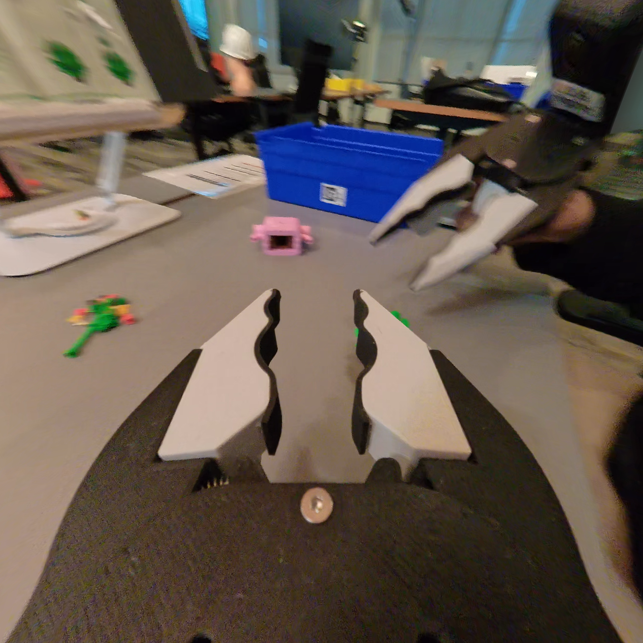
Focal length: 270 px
Q: How far is the bench at (179, 305) from where the picture was taken? Round it.
A: ~27 cm
Q: How far is the point at (323, 210) from where the picture was taken? Round it.
A: ~48 cm
Q: How far is the point at (60, 446) from where the picture was taken? Round it.
A: ~17 cm
Q: How far is the point at (594, 125) from where the picture was taken? Round it.
A: ~19 cm
Q: How far is the point at (528, 373) from where the picture was taken? Round it.
A: ~24 cm
